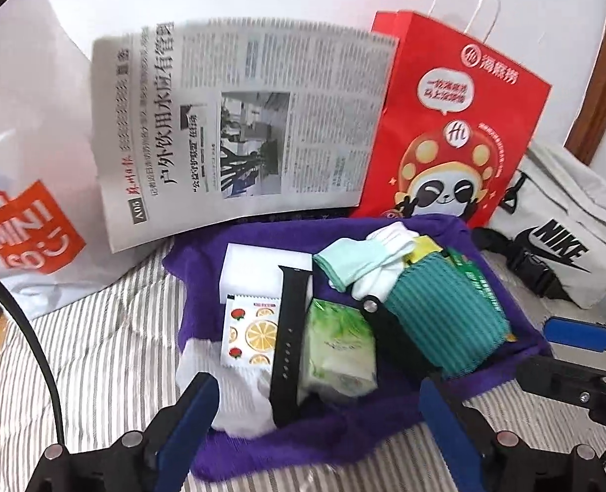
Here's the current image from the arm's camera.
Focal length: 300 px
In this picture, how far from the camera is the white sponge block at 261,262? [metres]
0.27
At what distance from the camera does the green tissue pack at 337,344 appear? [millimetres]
226
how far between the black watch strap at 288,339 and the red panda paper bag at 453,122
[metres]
0.30
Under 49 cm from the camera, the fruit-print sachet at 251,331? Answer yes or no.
Yes
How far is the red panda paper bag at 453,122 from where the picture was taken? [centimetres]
30
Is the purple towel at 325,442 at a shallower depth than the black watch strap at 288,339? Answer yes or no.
Yes
